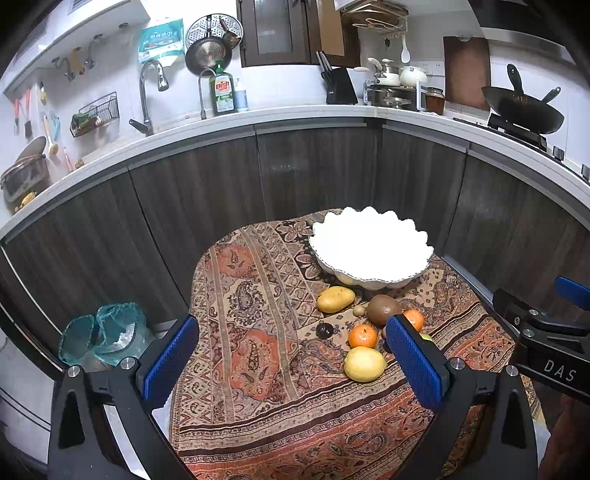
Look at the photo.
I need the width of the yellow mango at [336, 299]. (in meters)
Around 0.050 meters

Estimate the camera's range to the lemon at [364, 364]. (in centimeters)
Around 28.2 centimeters

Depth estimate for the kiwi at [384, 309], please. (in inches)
Around 13.9 inches

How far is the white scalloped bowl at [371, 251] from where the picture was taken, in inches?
Around 21.3 inches

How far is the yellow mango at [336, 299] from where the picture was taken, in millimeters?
Around 402 millimeters

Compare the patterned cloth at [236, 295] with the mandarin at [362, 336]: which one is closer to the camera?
The mandarin

